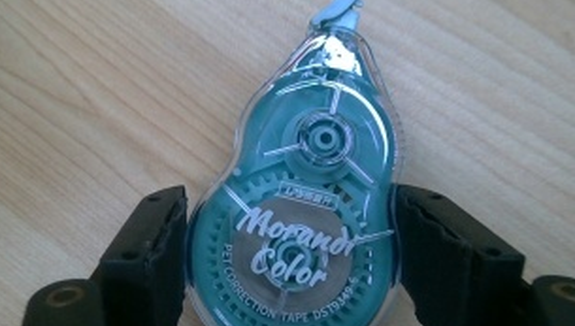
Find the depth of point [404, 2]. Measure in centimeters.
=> About 13.0cm.
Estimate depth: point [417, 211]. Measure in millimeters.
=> About 83mm.
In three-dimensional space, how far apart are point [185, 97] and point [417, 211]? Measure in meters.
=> About 0.074m.
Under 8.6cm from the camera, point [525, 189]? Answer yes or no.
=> No.
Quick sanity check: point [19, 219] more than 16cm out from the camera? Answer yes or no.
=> No.
